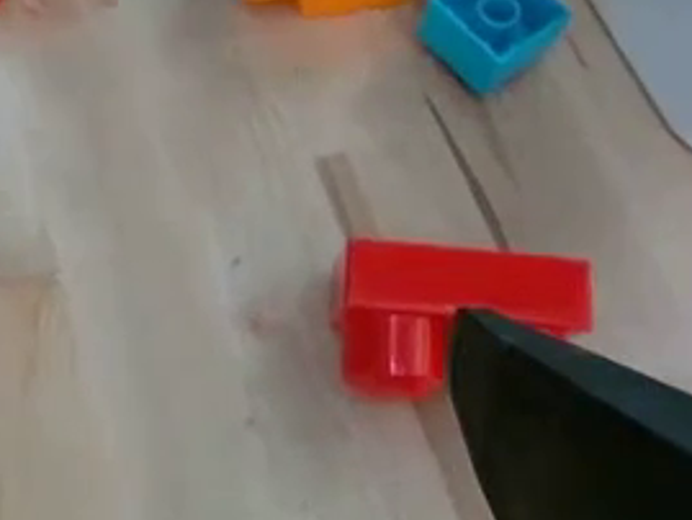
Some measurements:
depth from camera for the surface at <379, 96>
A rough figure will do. around 11 inches
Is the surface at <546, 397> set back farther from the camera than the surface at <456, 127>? no
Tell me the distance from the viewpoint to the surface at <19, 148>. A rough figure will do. around 10 inches
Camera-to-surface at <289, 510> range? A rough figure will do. around 9 inches
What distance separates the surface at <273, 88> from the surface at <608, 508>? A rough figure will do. around 9 inches
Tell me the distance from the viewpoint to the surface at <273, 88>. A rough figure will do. around 11 inches
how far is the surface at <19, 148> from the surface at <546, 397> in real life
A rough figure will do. around 8 inches
